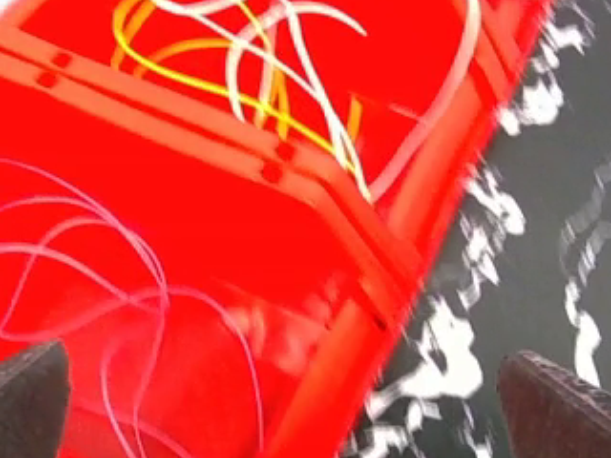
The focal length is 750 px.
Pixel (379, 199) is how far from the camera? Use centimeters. 32.6 cm
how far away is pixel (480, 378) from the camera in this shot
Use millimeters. 290 mm
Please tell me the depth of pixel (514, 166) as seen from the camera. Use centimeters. 35.0 cm
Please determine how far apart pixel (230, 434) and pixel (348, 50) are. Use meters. 0.181 m
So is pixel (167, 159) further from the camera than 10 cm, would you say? yes
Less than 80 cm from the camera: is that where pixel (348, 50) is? yes
